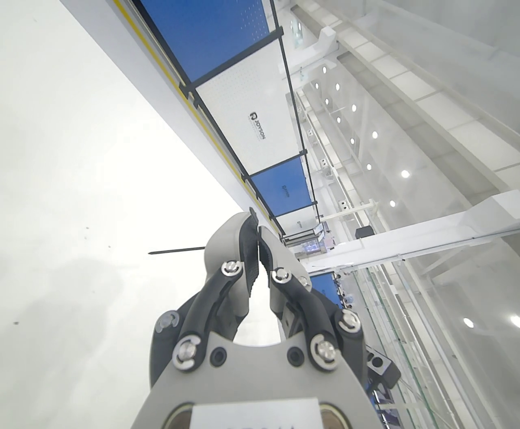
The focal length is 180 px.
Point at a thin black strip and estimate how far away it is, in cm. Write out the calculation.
Location: (275, 35)
Edges: (187, 91), (283, 30)
Size in the image = √((283 − 187)² + (91 − 30)²) = 114 px
Actual size ≈ 106.6 cm
Depth = focal length × actual size / size in the image = 180 × 106.6 / 114 = 168.3 cm
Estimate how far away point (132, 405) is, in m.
0.181
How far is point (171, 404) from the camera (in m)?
0.052
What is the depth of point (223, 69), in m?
1.789
